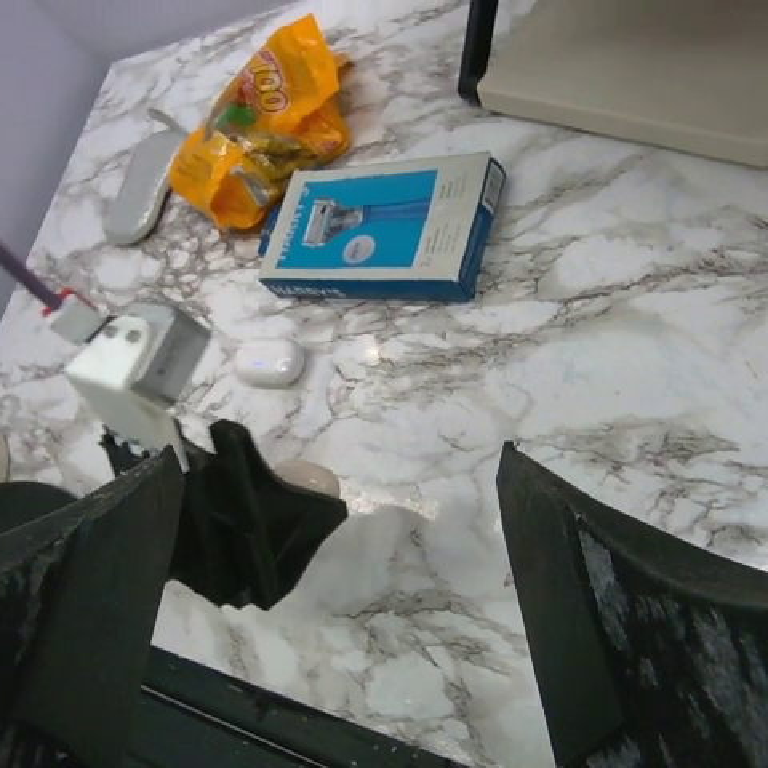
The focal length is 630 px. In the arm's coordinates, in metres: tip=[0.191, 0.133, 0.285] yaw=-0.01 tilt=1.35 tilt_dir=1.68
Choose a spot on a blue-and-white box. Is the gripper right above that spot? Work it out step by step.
Blue-and-white box: at (388, 231)
Spot straight below the gripper: (570, 599)
Offset right in the image: about -0.093 m
Offset up in the image: about 0.283 m
Image right, in the arm's axes = (cos(yaw), sin(yaw)) = (cos(-0.01), sin(-0.01)) = (1.000, -0.010)
Image up, in the arm's axes = (-sin(yaw), cos(yaw)) = (0.010, 1.000)
Move = offset right * image right + offset up * image up = -0.093 * (1.000, -0.010) + 0.283 * (0.010, 1.000) = (-0.090, 0.284) m
Target = tip + move = (0.191, 0.133) + (-0.090, 0.284) = (0.101, 0.417) m
Distance to move = sqrt((-0.090)^2 + 0.284^2) = 0.298 m
Lined up (within 0.02 m)? 0.298 >= 0.02, so no
